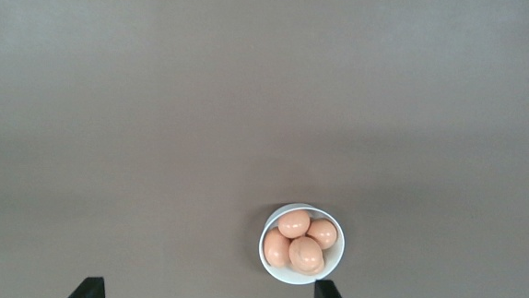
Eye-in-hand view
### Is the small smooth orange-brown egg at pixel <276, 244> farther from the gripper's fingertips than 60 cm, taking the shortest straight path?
No.

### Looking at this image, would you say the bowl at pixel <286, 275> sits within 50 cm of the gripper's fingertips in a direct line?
Yes.

